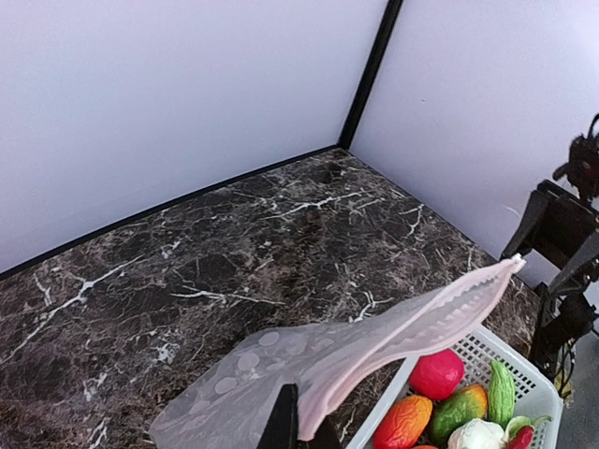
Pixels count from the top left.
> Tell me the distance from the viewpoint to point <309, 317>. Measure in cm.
It's roughly 46.8 cm from the lens.
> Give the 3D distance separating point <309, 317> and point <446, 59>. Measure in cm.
My estimate is 70.1 cm.
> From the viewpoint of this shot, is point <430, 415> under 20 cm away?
no
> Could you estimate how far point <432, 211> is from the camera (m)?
It's 0.783 m away.
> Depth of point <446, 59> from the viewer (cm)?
Its depth is about 67.4 cm.
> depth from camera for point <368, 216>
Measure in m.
The depth is 0.694 m.
